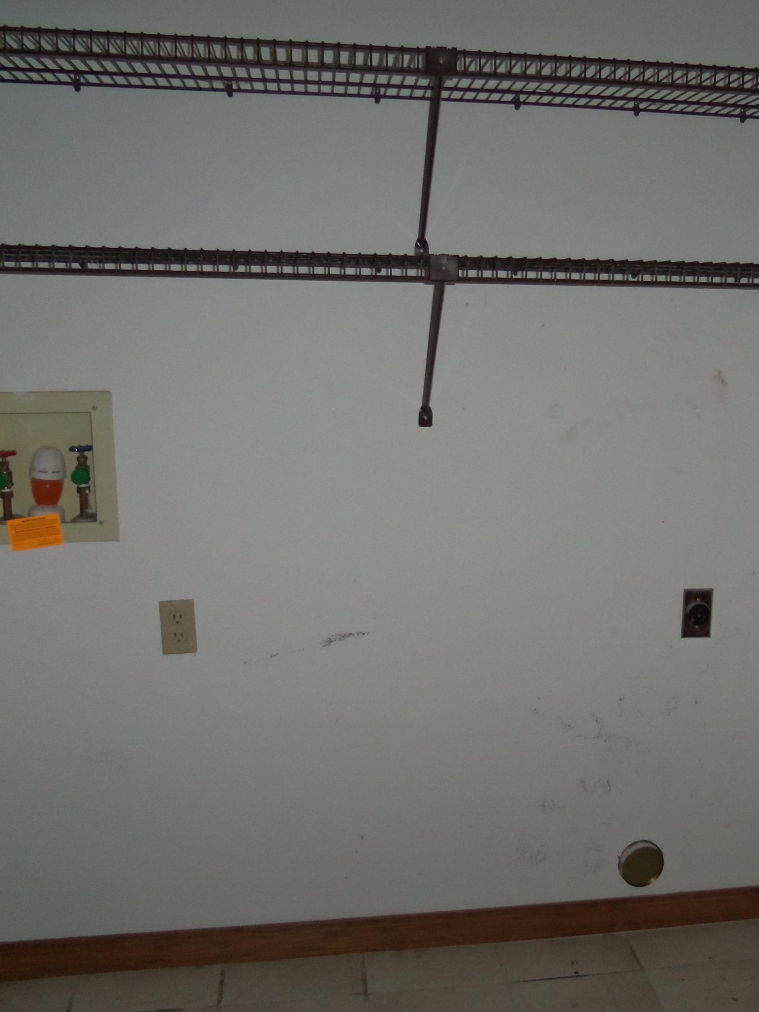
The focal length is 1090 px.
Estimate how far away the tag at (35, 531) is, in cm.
220.2
